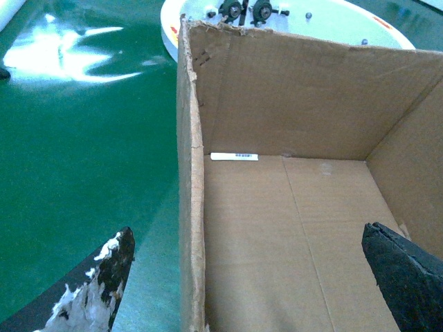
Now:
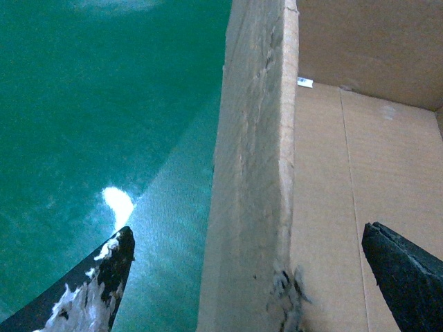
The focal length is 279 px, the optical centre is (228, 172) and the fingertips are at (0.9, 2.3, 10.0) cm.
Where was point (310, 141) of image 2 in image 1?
[263, 207]
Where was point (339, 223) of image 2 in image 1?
[302, 275]
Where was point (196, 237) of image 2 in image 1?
[175, 316]
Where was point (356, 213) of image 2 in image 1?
[314, 264]
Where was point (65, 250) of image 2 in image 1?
out of view
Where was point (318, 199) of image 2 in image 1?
[279, 258]
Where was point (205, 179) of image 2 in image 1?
[176, 259]
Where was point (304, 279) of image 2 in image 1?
out of view
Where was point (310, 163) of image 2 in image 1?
[266, 226]
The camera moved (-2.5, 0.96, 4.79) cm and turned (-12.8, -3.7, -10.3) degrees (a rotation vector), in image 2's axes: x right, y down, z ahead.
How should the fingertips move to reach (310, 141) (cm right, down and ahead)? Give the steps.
In image 1: (263, 207)
Lens distortion: small
Without the rotation = (263, 207) rotated by (12.8, 3.7, 10.3) degrees = (280, 152)
Disparity in x = 280 − 310 = -30 px
Pixels from centre = 280 − 228 = 52 px
Depth = (focal length × move right − pixels from centre × move ahead) ÷ disparity = (279 × (-2.5) − 52 × 4.79) ÷ (-30) = (-697.5 − 249.08) ÷ (-30) = -946.58 ÷ (-30) = 31.6 cm
Right of the camera = (x − centre x) × depth ÷ focal length = (310 − 228) × 31.6 ÷ 279 = 9.3 cm
Down from the camera = (y − centre y) × depth ÷ focal length = (141 − 172) × 31.6 ÷ 279 = -3.5 cm
From the fingertips = (right, down, depth) − fingertips = (9.3, -3.5, 31.6) − (0.9, 2.3, 10.0) = (8.4, -5.8, 21.6) cm
Between the fingers? no
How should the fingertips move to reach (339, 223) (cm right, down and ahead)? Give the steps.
In image 1: (302, 275)
Lens distortion: small
Without the rotation = (302, 275) rotated by (12.8, 3.7, 10.3) degrees = (303, 222)
Disparity in x = 303 − 339 = -36 px
Pixels from centre = 303 − 228 = 75 px
Depth = (focal length × move right − pixels from centre × move ahead) ÷ disparity = (279 × (-2.5) − 75 × 4.79) ÷ (-36) = (-697.5 − 359.25) ÷ (-36) = -1056.75 ÷ (-36) = 29.4 cm
Right of the camera = (x − centre x) × depth ÷ focal length = (339 − 228) × 29.4 ÷ 279 = 11.7 cm
Down from the camera = (y − centre y) × depth ÷ focal length = (223 − 172) × 29.4 ÷ 279 = 5.4 cm
From the fingertips = (right, down, depth) − fingertips = (11.7, 5.4, 29.4) − (0.9, 2.3, 10.0) = (10.8, 3.1, 19.4) cm
Between the fingers? no
